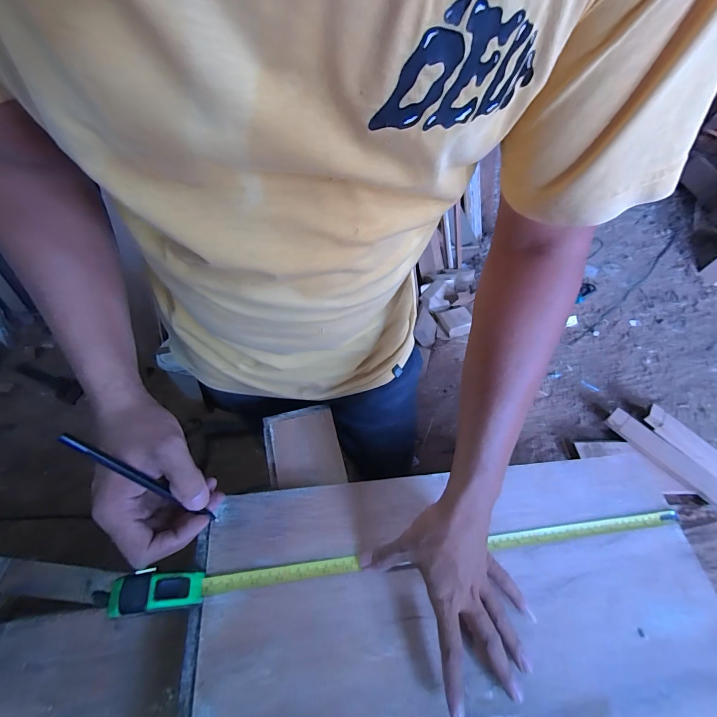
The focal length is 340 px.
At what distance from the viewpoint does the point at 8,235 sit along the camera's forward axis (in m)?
0.294

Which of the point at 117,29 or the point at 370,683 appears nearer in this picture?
the point at 117,29

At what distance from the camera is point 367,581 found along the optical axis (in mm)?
375

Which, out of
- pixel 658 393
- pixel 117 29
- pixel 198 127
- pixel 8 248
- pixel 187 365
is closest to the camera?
pixel 117 29

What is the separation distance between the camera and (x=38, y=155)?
284mm

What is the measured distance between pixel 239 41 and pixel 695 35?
0.211m

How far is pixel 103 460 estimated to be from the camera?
0.828 ft

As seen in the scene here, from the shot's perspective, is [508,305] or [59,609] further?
[59,609]

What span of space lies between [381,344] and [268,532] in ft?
0.865

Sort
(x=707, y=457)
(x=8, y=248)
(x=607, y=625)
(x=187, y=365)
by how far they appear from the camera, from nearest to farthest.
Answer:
(x=8, y=248) < (x=607, y=625) < (x=187, y=365) < (x=707, y=457)

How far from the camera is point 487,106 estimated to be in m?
0.173

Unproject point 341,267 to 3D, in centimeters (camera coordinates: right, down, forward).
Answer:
(-1.2, -6.6, 24.7)

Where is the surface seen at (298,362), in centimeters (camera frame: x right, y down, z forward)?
(-7.2, 0.5, 40.7)

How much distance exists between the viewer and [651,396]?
1317mm

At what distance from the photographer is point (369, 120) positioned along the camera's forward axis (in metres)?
0.168

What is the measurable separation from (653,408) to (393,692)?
138.3 centimetres

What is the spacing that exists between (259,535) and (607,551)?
419mm

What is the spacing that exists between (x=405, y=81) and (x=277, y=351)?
25.7 cm

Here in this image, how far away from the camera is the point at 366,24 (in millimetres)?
136

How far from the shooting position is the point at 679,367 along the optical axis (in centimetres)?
142.1

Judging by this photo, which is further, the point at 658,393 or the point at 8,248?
the point at 658,393

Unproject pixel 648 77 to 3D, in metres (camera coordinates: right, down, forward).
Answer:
(0.152, -0.147, 0.178)

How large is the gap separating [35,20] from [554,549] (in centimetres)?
58.2
